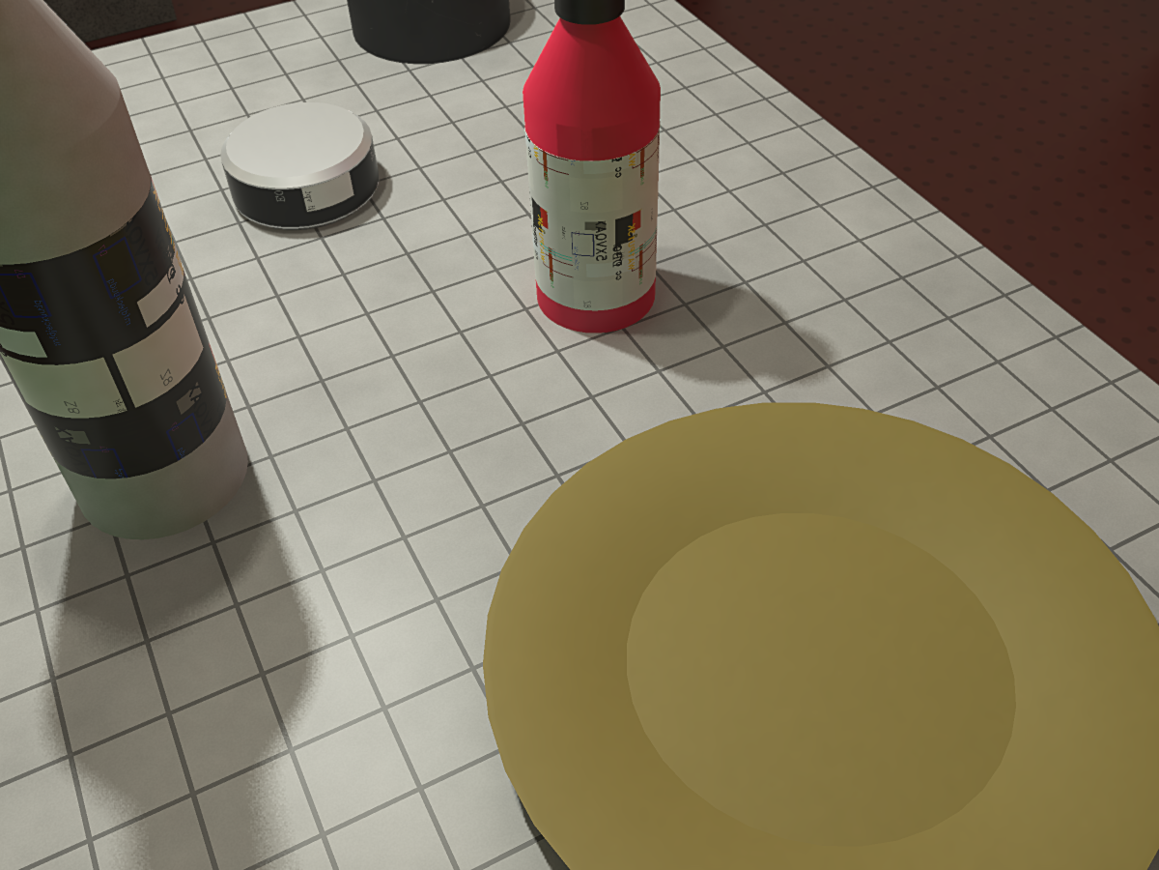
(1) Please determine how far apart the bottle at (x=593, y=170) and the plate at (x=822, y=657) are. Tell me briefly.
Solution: Best guess: 0.232 m.
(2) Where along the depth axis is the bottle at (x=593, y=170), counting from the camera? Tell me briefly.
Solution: 0.513 m.
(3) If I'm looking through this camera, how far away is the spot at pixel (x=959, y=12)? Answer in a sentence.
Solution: I'd say 2.602 m.
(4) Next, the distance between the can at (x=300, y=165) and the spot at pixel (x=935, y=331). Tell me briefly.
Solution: Roughly 0.349 m in a straight line.
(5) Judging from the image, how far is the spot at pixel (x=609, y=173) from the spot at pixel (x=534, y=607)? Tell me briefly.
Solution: About 0.197 m apart.
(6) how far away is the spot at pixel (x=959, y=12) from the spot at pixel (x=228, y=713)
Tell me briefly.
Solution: approx 2.605 m
